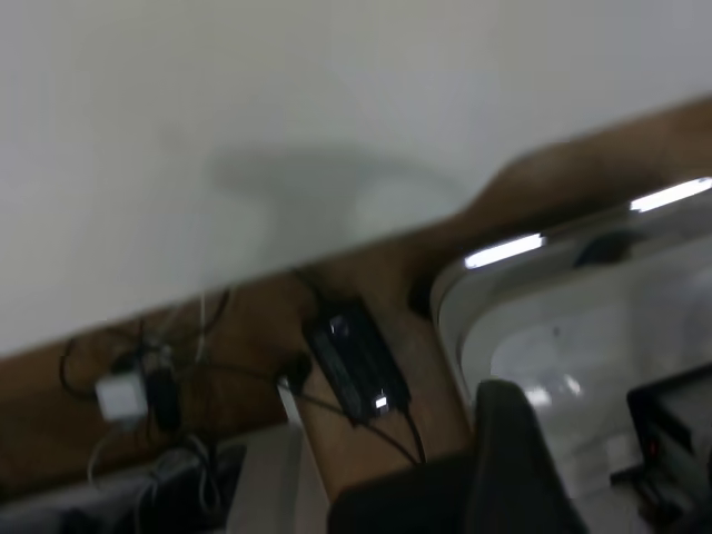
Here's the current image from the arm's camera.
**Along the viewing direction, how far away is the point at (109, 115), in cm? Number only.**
42

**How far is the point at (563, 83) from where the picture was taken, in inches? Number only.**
17

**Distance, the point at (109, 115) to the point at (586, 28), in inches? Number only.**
12

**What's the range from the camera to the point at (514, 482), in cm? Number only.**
9

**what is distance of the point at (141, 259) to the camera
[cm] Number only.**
44

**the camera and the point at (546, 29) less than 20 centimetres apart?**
no

